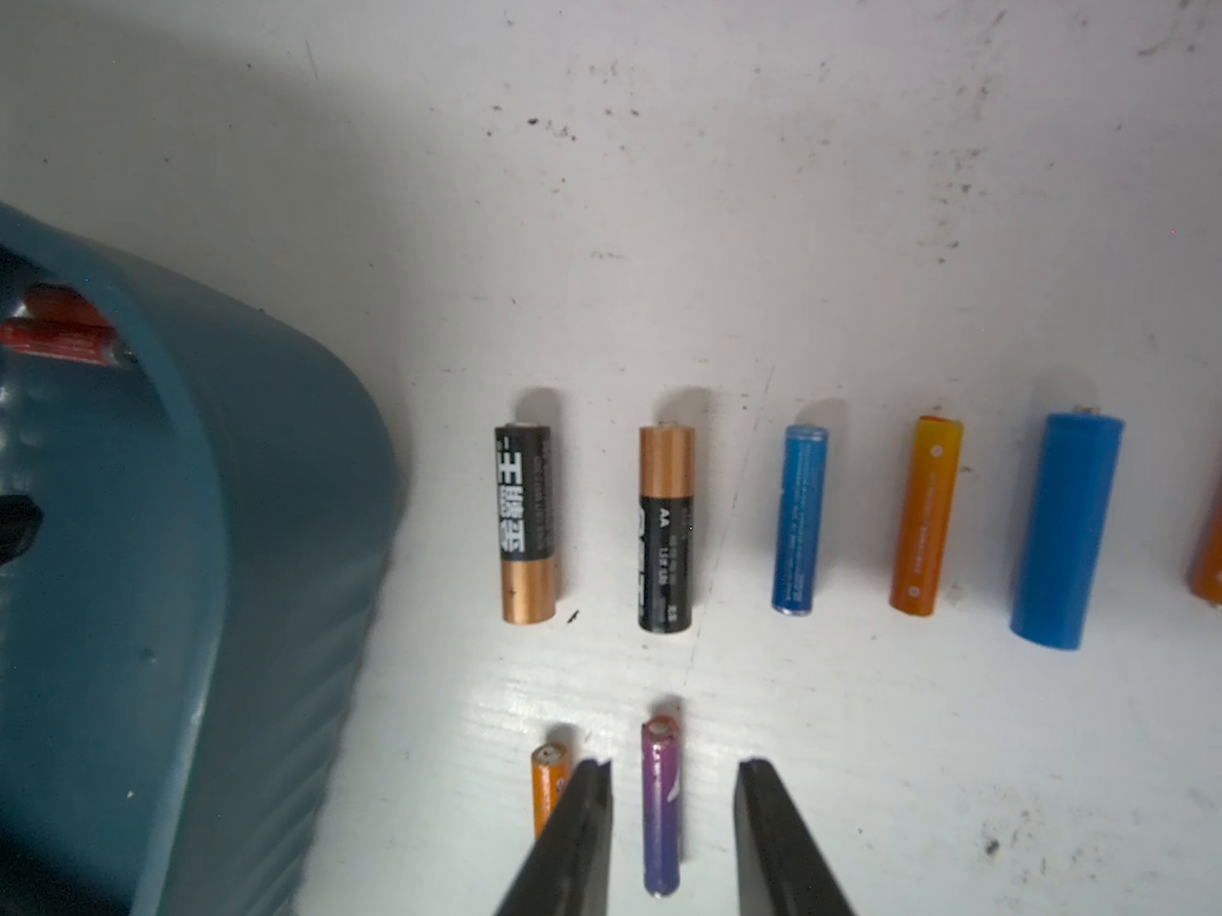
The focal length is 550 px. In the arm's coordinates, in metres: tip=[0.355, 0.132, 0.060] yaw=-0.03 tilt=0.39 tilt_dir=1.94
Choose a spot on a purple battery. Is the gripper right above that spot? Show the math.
Purple battery: at (661, 730)
Where the gripper would land: (694, 658)
Offset right in the image ≈ -0.008 m
Offset up in the image ≈ -0.018 m
Image right, in the arm's axes = (cos(yaw), sin(yaw)) = (cos(-0.03), sin(-0.03)) = (1.000, -0.030)
Image up, in the arm's axes = (-sin(yaw), cos(yaw)) = (0.030, 1.000)
Move = offset right × image right + offset up × image up = -0.008 × (1.000, -0.030) + (-0.018) × (0.030, 1.000) = (-0.009, -0.018) m
New position = tip + move = (0.355, 0.132) + (-0.009, -0.018) = (0.346, 0.114) m
Length of the move = √((-0.009)² + (-0.018)²) = 0.02012 m
Lined up (within 0.02 m)? 0.02012 ≥ 0.02, so no
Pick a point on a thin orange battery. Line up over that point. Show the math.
Thin orange battery: at (547, 761)
Where the gripper would land: (694, 658)
Offset right in the image ≈ -0.040 m
Offset up in the image ≈ -0.027 m
Image right, in the arm's axes = (cos(yaw), sin(yaw)) = (cos(-0.03), sin(-0.03)) = (1.000, -0.030)
Image up, in the arm's axes = (-sin(yaw), cos(yaw)) = (0.030, 1.000)
Move = offset right × image right + offset up × image up = -0.040 × (1.000, -0.030) + (-0.027) × (0.030, 1.000) = (-0.041, -0.026) m
New position = tip + move = (0.355, 0.132) + (-0.041, -0.026) = (0.314, 0.106) m
Length of the move = √((-0.041)² + (-0.026)²) = 0.049 m
Lined up before the move (within 0.02 m)? 0.049 ≥ 0.02, so no
